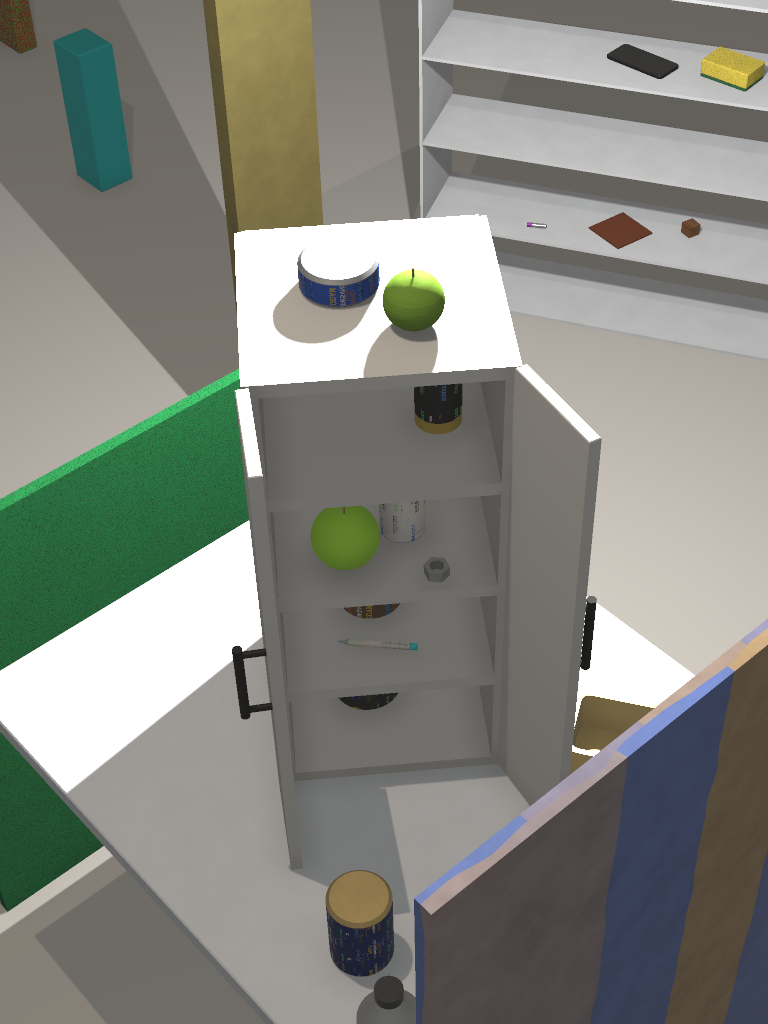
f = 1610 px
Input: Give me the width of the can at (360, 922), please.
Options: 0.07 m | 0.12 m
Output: 0.07 m
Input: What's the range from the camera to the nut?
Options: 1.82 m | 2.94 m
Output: 1.82 m
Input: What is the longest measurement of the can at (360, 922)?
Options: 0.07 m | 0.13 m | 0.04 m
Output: 0.13 m
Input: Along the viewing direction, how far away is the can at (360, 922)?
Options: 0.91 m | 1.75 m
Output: 1.75 m
